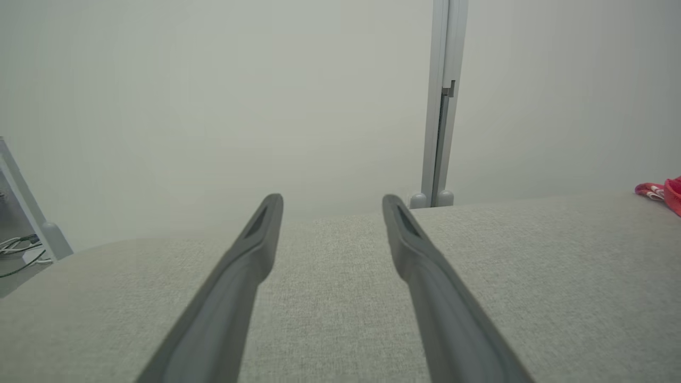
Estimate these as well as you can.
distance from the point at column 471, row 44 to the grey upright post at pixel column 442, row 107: 0.132 m.
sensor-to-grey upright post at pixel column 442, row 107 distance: 0.584 m.
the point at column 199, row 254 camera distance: 0.301 m.
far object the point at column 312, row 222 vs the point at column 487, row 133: The point at column 487, row 133.
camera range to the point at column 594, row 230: 0.279 m.
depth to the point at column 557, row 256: 0.245 m.
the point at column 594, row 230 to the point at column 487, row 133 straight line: 0.372 m.
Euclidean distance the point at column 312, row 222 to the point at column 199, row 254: 0.140 m.
